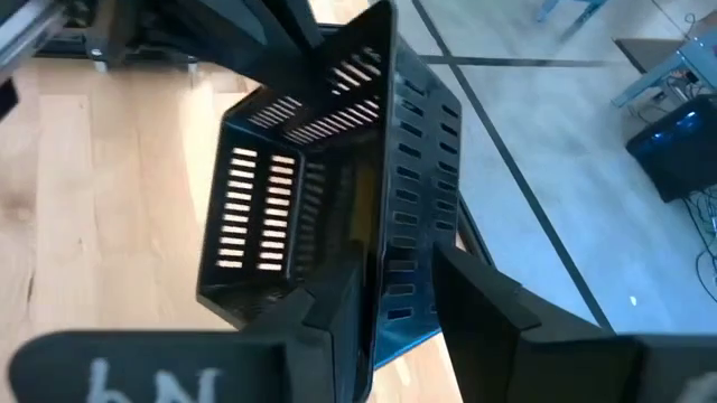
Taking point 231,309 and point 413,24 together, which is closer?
point 231,309

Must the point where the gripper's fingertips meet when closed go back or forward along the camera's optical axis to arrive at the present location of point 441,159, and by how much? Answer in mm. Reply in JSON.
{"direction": "forward", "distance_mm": 36}

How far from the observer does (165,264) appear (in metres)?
0.366

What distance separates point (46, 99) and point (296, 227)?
380 mm

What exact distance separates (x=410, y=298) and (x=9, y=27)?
6.00 inches

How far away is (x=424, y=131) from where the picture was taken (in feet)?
0.448

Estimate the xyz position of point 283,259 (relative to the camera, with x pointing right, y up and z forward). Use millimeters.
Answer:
(-47, -37, 227)

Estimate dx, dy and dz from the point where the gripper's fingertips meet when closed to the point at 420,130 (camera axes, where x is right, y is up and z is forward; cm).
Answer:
(1.3, 4.5, 2.6)

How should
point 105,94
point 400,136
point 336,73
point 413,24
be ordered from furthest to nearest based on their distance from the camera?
point 413,24 > point 105,94 > point 336,73 > point 400,136

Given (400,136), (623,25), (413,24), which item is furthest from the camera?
(623,25)

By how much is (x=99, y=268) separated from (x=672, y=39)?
211.90 inches

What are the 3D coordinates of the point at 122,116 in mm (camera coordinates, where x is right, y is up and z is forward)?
(-281, 100, 422)

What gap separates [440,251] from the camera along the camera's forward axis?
0.332 feet

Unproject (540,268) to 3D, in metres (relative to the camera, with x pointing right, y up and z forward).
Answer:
(0.931, -0.343, 1.825)

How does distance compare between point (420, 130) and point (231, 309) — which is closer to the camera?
point (420, 130)

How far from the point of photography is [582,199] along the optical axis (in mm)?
2197

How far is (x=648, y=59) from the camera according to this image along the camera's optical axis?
3.415 meters

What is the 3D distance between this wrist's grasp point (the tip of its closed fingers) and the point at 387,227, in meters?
0.013

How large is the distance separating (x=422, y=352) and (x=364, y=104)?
0.345 meters

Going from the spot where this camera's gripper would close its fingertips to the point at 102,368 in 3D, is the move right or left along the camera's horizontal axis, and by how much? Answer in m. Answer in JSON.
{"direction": "left", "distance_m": 0.034}

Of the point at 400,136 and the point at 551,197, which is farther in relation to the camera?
the point at 551,197

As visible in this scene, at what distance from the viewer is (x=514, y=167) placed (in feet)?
6.894

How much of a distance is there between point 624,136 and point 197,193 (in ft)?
10.722

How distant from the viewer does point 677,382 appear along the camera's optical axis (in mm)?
36

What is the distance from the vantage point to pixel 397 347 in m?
0.117

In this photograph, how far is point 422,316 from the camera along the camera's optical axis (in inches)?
5.05

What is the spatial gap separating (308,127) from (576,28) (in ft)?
13.350
